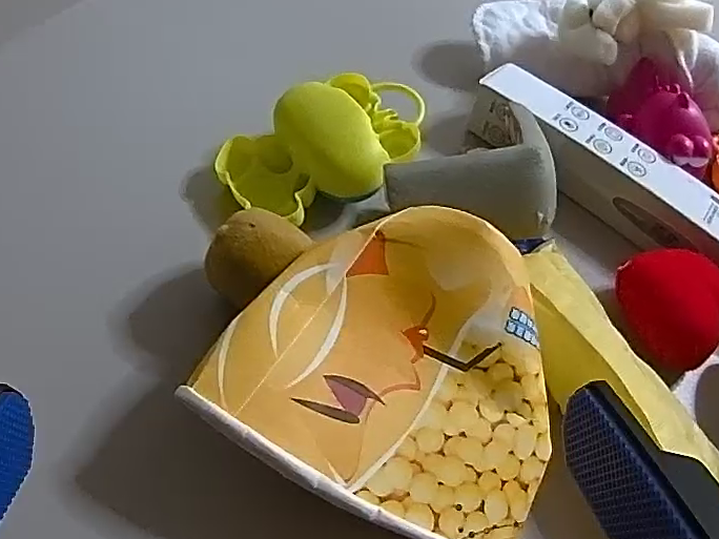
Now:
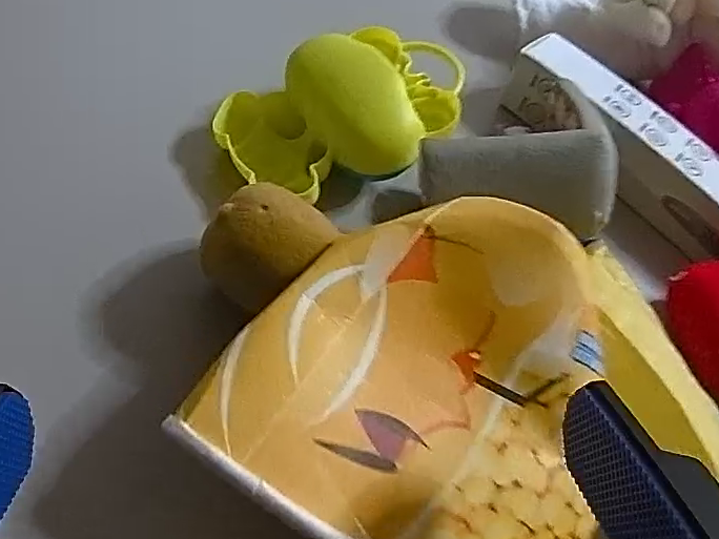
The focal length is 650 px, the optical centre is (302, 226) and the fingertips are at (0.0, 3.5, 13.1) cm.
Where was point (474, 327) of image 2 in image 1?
[420, 308]
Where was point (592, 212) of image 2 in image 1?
[536, 214]
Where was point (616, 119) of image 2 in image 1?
[564, 133]
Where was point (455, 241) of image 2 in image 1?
[401, 241]
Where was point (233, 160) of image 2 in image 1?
[233, 192]
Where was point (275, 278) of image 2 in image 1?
[261, 280]
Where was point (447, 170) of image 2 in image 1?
[406, 188]
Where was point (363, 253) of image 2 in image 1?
[327, 255]
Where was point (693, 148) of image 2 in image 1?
[638, 152]
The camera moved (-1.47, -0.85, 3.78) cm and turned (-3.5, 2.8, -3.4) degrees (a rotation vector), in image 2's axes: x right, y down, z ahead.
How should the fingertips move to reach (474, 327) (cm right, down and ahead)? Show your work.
Same point in image 1: (420, 308)
Lens distortion: small
Without the rotation = (420, 308) rotated by (3.5, -2.8, 3.4) degrees = (383, 273)
Disparity in x = 383 - 474 = -91 px
Pixels from centre = 383 - 302 = 81 px
Depth = (focal length · move right - pixels from centre · move ahead) / disparity = (650 · (-1.47) - 81 · 3.78) / (-91) = (-955.5 - 306.18) / (-91) = -1261.68 / (-91) = 13.9 cm
Right of the camera ≈ 3.8 cm
Down from the camera ≈ 2.2 cm
Offset = (right, down, depth) - fingertips = (3.8, 2.2, 13.9) - (0.0, 3.5, 13.1) = (3.8, -1.3, 0.8) cm
If I closed now, would that point be between the fingertips? maybe
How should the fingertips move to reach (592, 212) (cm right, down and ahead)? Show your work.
Same point in image 1: (536, 214)
Lens distortion: too large to triangulate
Estimated depth ≈ 17.3 cm
Right of the camera ≈ 8.3 cm
Down from the camera ≈ -0.4 cm
Offset = (right, down, depth) - fingertips = (8.3, -0.4, 17.3) - (0.0, 3.5, 13.1) = (8.3, -3.9, 4.2) cm
If I closed now, would that point be between the fingertips? no
